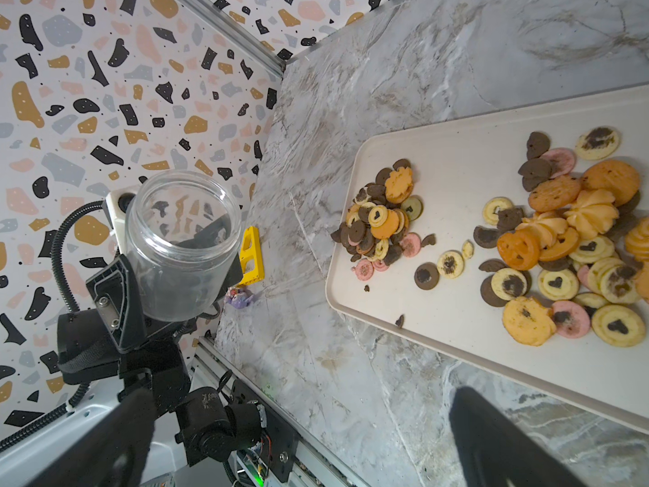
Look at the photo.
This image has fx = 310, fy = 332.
How far do the arm's fingertips sit from the jar at pixel (x=182, y=243) in centimetres? Return JSON.
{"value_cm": 16.1}
